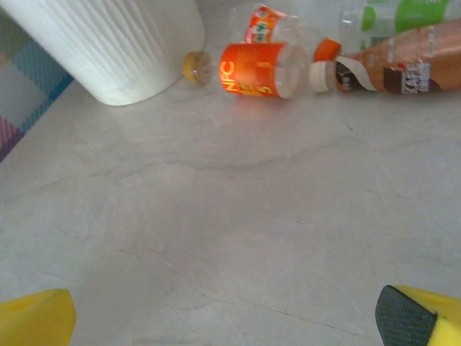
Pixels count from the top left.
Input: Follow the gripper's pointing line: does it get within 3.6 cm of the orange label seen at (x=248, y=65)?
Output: No.
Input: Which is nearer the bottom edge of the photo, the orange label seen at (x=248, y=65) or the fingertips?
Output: The fingertips.
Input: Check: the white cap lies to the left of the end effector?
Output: No.
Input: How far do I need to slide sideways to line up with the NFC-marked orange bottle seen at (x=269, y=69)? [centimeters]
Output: Right 4.8 cm.
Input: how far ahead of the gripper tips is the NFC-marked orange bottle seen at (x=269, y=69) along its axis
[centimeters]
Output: 27.3 cm.
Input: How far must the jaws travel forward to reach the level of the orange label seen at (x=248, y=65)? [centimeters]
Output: 29.1 cm.
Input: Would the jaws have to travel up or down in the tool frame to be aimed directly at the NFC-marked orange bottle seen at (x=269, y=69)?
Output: Up.
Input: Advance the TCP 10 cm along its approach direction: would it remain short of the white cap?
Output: Yes.
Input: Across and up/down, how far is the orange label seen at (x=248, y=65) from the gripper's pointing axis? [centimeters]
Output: Right 2.7 cm; up 4.5 cm.
